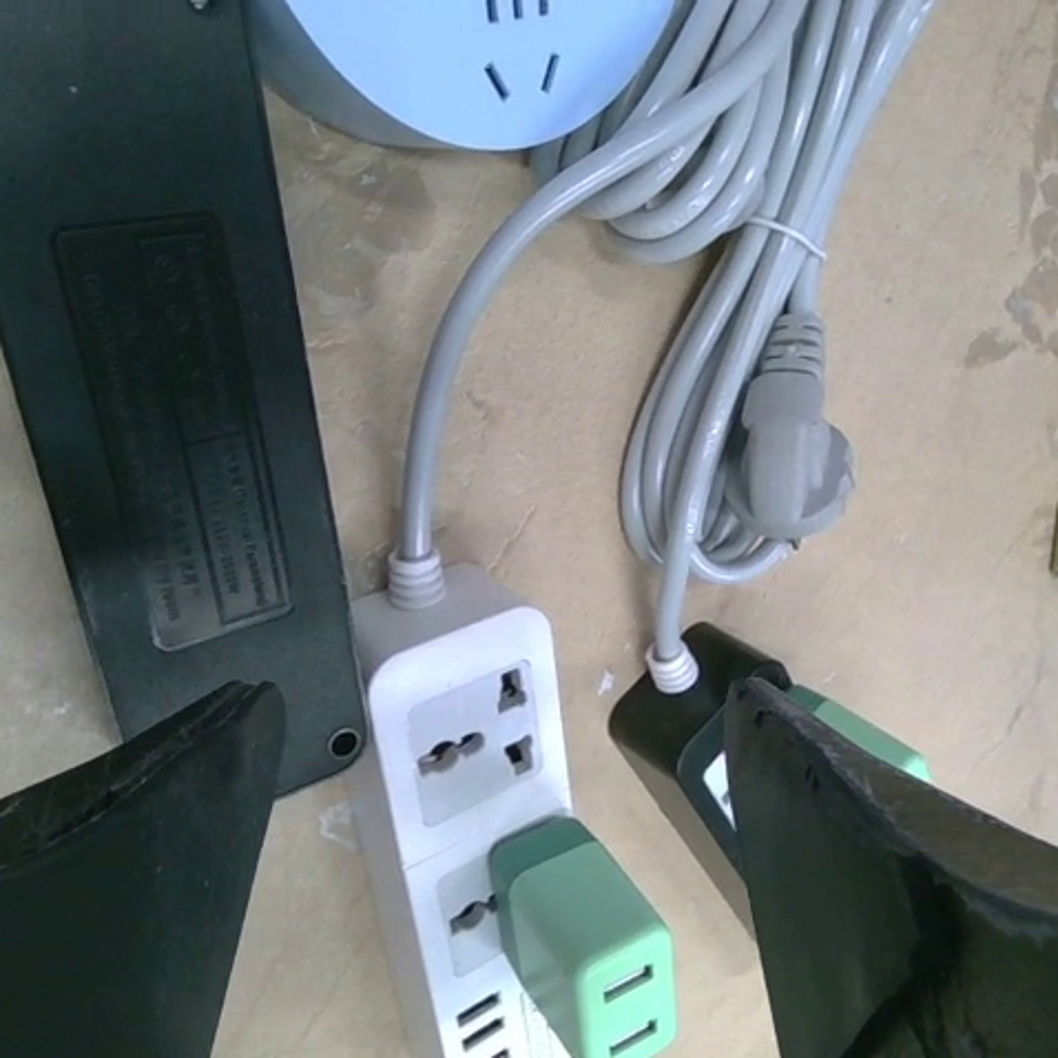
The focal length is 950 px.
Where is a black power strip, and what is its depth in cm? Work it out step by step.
Pixel: (96, 94)
Edge pixels: (24, 416), (300, 336)
Span in the image = sqrt((300 - 24)^2 + (416 - 336)^2) = 287 px
Actual span ≈ 4.8 cm
Distance from the camera = focal length * actual span / span in the image = 950 * 4.8 / 287 = 15.9 cm
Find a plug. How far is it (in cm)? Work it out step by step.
Pixel: (793, 463)
Edge pixels: (778, 538), (821, 323)
Span in the image = sqrt((821 - 778)^2 + (538 - 323)^2) = 219 px
Actual span ≈ 5.7 cm
Distance from the camera = focal length * actual span / span in the image = 950 * 5.7 / 219 = 24.7 cm
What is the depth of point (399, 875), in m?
0.23
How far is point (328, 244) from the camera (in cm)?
20.5
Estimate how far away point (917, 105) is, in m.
0.29
